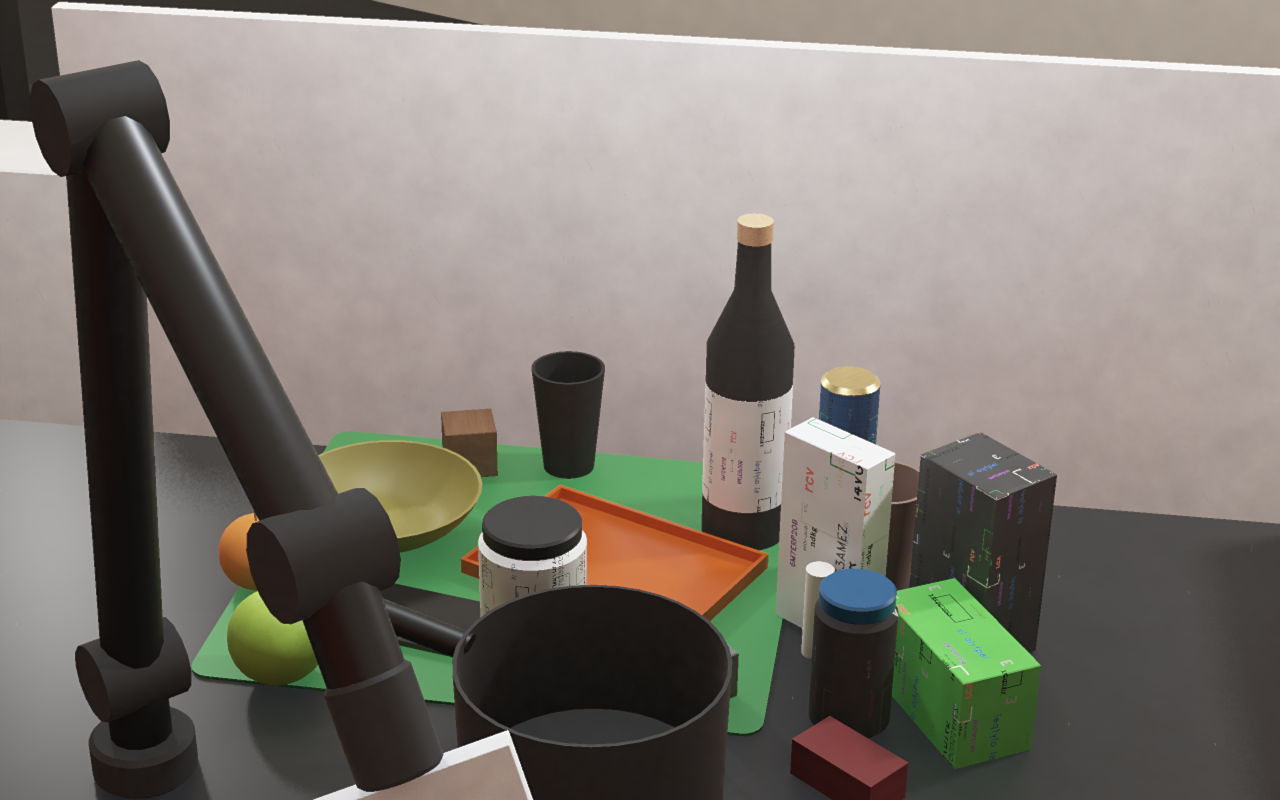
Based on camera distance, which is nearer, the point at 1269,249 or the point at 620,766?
the point at 620,766

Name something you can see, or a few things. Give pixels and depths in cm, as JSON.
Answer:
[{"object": "box", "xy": [962, 675], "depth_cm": 149.4}, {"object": "jar", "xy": [854, 650], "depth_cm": 150.6}]

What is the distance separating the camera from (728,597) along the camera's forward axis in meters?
1.710

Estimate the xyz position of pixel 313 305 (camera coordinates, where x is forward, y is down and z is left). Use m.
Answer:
(2.243, -0.105, 0.363)

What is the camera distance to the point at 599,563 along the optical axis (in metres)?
1.764

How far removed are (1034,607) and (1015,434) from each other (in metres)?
0.576

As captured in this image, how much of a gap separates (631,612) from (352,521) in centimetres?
46.8

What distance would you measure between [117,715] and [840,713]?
0.535 m

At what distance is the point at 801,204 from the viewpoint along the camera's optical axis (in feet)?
6.903

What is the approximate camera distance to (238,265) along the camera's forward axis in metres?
2.234

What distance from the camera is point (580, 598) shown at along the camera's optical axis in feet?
5.016

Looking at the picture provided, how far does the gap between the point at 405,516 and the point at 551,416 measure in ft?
0.536

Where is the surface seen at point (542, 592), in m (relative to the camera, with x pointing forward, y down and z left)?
(1.518, 0.145, 0.073)

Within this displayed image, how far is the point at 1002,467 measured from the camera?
1.592 m

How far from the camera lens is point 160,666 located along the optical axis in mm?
1451

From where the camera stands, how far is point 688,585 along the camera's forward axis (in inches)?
68.26

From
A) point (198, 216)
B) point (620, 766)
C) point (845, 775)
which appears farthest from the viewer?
point (198, 216)
